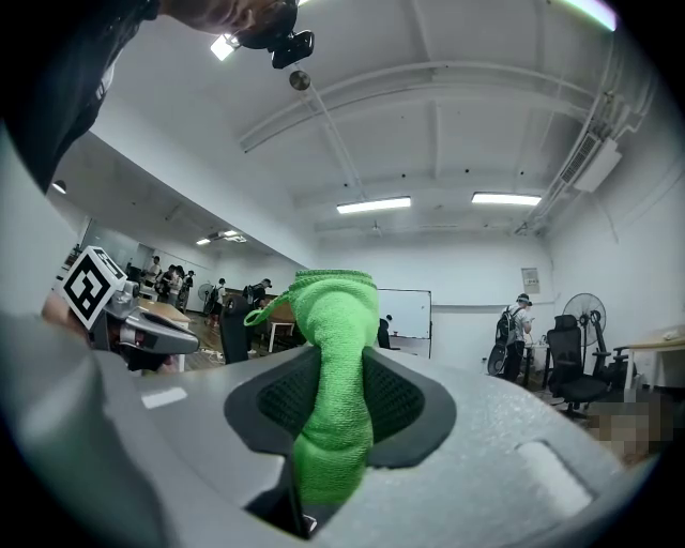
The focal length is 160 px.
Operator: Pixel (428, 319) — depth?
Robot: The depth of pixel (428, 319) is 267 centimeters.
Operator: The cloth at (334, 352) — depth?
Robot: The depth of the cloth at (334, 352) is 9 centimeters.
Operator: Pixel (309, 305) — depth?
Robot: The depth of pixel (309, 305) is 11 centimeters.
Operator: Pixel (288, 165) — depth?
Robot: The depth of pixel (288, 165) is 245 centimeters.
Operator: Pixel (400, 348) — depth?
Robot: The depth of pixel (400, 348) is 283 centimeters.
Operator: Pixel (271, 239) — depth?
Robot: The depth of pixel (271, 239) is 278 centimeters.
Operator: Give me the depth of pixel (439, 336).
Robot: Pixel (439, 336) has a depth from the camera of 272 centimeters.
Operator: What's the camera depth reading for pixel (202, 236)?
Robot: Pixel (202, 236) is at a depth of 456 centimeters.
